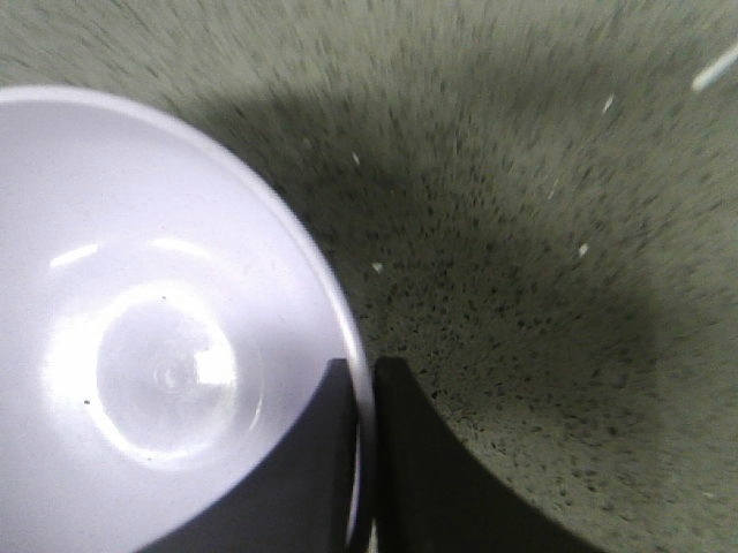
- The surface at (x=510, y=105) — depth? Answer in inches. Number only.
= 8.2
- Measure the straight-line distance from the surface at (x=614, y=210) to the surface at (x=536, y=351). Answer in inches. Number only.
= 2.3
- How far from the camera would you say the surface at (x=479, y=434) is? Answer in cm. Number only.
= 20.3
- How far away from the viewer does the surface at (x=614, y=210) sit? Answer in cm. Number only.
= 20.6
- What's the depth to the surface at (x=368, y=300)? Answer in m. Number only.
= 0.206
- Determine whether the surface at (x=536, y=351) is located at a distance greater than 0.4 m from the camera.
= no
